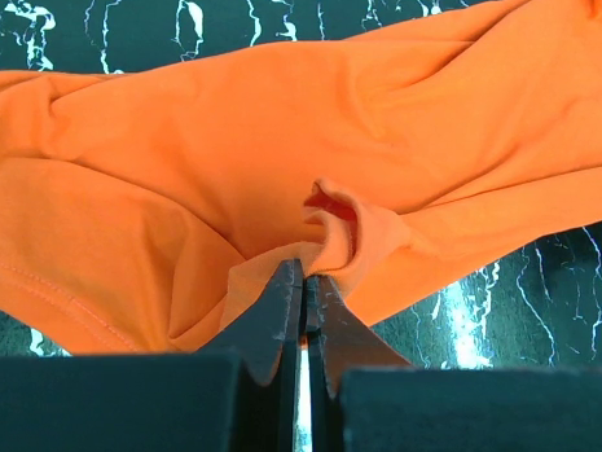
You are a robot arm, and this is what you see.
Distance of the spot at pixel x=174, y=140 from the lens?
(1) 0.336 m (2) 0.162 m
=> (1) 0.336 m
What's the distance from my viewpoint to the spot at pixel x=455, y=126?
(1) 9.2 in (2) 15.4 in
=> (2) 15.4 in
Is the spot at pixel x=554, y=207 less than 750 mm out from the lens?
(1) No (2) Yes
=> (2) Yes
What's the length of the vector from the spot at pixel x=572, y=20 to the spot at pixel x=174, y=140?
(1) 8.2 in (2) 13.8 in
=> (2) 13.8 in
